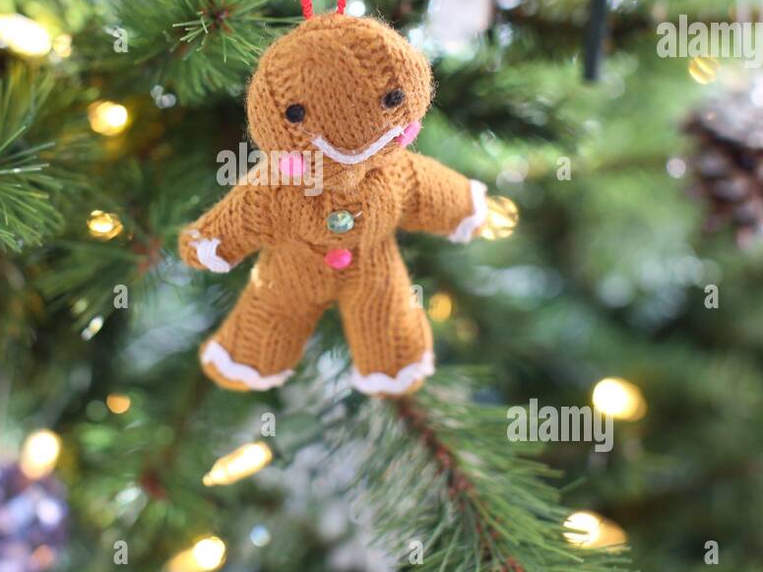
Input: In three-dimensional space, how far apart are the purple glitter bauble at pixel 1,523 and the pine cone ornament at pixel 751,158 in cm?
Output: 31.7cm.
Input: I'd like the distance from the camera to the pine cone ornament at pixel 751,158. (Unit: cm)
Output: 51.0cm.
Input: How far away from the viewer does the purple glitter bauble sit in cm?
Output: 45.3cm.
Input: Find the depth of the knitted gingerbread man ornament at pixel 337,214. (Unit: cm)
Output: 34.9cm.
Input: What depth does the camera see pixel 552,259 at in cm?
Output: 67.9cm.
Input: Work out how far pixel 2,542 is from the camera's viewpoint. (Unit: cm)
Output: 45.3cm.
